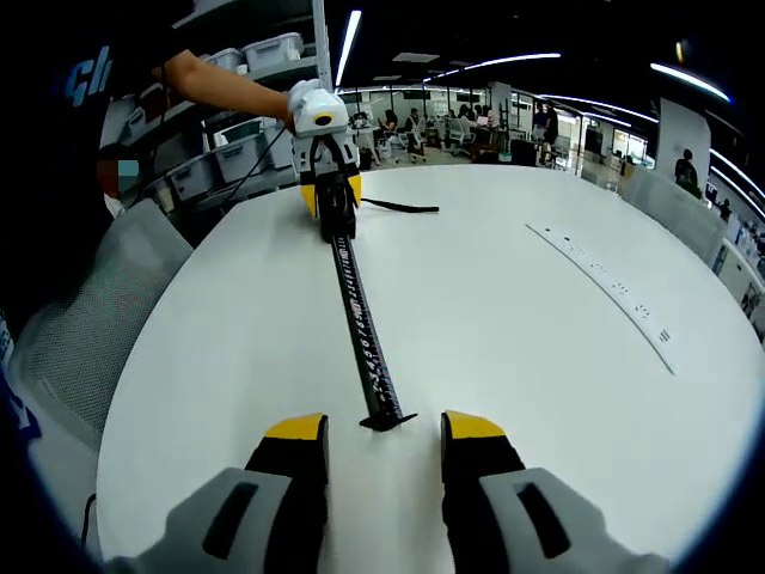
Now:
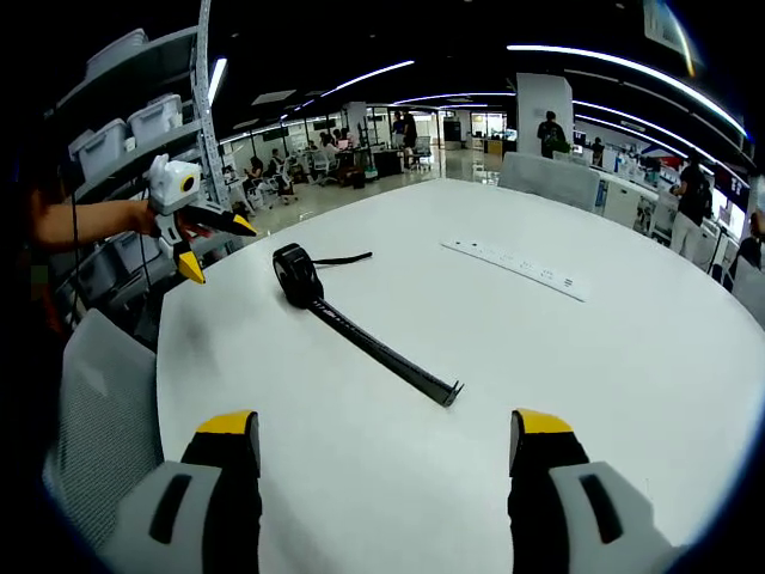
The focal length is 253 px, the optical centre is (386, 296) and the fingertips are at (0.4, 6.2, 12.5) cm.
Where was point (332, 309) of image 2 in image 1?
[351, 250]
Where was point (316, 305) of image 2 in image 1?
[339, 242]
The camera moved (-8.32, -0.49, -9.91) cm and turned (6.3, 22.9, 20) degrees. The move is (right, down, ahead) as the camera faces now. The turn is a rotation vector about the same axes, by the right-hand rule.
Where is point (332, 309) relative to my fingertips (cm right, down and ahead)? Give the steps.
Same point in image 1: (351, 250)
Lens distortion: small
Without the rotation = (351, 250) rotated by (-6.3, -22.9, -20) degrees = (227, 309)
Disparity in x = 227 − 332 = -105 px
Pixels from centre = 227 − 386 = -159 px
Depth = (focal length × move right − pixels from centre × move ahead) / disparity = (253 × (-8.32) − (-159) × (-9.91)) / (-105) = (-2104.96 − 1575.69) / (-105) = -3680.65 / (-105) = 35.1 cm
Right of the camera = (x − centre x) × depth / focal length = (332 − 386) × 35.1 / 253 = -7.5 cm
Down from the camera = (y − centre y) × depth / focal length = (309 − 296) × 35.1 / 253 = 1.8 cm
Offset = (right, down, depth) − fingertips = (-7.5, 1.8, 35.1) − (0.4, 6.2, 12.5) = (-7.9, -4.4, 22.6) cm
Between the fingers? no
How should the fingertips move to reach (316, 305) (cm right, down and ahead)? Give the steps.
Same point in image 1: (339, 242)
Lens distortion: small
Without the rotation = (339, 242) rotated by (-6.3, -22.9, -20) degrees = (208, 305)
Disparity in x = 208 − 316 = -108 px
Pixels from centre = 208 − 386 = -178 px
Depth = (focal length × move right − pixels from centre × move ahead) / disparity = (253 × (-8.32) − (-178) × (-9.91)) / (-108) = (-2104.96 − 1763.98) / (-108) = -3868.94 / (-108) = 35.8 cm
Right of the camera ≈ -10.2 cm
Down from the camera ≈ 1.4 cm
Offset = (right, down, depth) − fingertips = (-10.2, 1.4, 35.8) − (0.4, 6.2, 12.5) = (-10.6, -4.8, 23.3) cm
Between the fingers? no
